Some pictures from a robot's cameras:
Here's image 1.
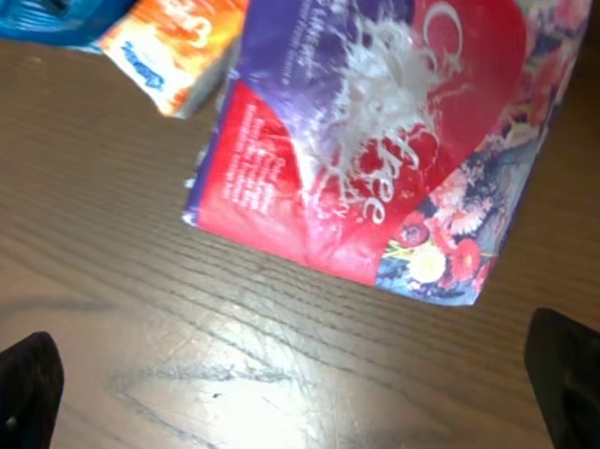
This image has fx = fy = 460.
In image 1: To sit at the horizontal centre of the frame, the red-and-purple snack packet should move left.
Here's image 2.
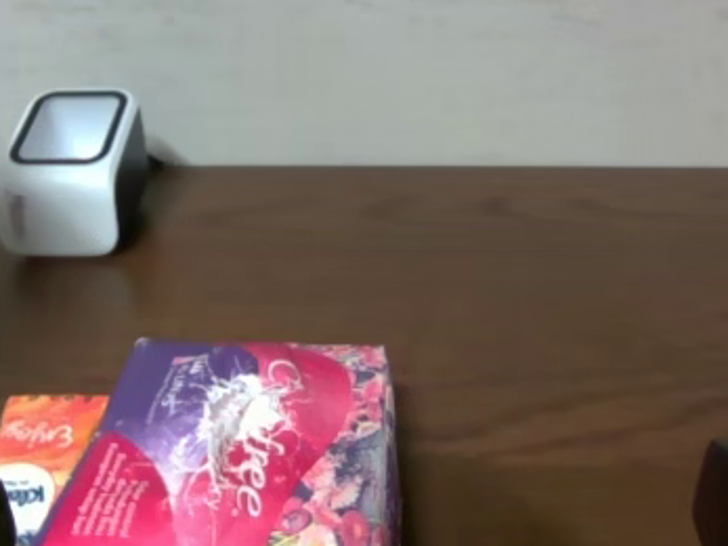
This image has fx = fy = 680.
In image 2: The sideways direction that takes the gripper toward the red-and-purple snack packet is left.
